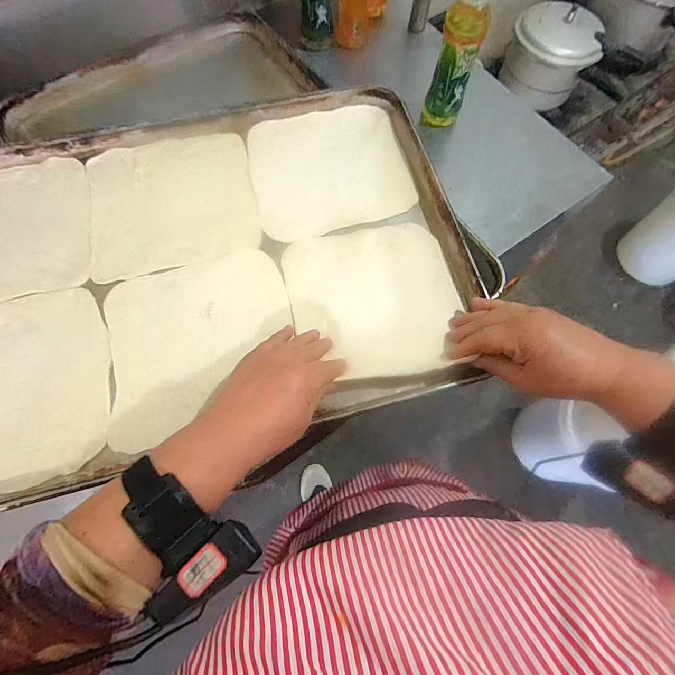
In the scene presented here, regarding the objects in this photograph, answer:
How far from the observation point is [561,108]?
1.31 m

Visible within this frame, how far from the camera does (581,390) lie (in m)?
0.29

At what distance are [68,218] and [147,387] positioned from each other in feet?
0.77

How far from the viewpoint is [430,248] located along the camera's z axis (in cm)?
42.6

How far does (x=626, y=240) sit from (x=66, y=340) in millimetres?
1923

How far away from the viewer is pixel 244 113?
0.47m

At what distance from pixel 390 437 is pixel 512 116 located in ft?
3.29

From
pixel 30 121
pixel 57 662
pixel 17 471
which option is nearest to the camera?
pixel 57 662

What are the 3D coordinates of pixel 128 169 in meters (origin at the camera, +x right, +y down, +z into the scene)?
(-0.258, -0.207, 0.458)

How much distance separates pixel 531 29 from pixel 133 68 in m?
1.19

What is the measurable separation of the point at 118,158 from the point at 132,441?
350 mm

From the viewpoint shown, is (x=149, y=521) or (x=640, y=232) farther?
(x=640, y=232)

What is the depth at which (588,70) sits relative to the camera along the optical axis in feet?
4.10

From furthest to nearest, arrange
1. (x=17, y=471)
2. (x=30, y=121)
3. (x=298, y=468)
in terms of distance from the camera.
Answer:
(x=298, y=468), (x=30, y=121), (x=17, y=471)

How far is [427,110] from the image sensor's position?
2.369 feet

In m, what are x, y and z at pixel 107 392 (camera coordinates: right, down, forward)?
(-0.225, 0.053, 0.363)

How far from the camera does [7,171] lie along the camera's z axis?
446mm

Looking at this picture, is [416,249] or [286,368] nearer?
[286,368]

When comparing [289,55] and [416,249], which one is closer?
[416,249]

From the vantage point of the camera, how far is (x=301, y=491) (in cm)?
121.9

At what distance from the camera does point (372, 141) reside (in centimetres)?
47.8

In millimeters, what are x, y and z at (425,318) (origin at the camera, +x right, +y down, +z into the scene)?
(95, -21, 400)

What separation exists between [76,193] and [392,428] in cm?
113.7
